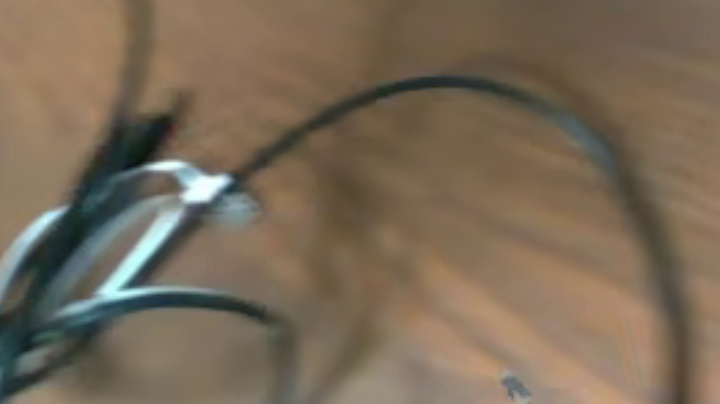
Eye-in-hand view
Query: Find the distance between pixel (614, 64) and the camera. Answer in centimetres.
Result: Its depth is about 30.1 centimetres.
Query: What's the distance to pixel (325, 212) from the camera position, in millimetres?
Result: About 325 millimetres.
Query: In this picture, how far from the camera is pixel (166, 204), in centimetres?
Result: Roughly 35.8 centimetres.
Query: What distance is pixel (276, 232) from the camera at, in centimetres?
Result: Its depth is about 33.1 centimetres.
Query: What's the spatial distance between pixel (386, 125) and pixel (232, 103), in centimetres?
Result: Around 7.3 centimetres.
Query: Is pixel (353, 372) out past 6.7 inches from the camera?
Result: Yes.
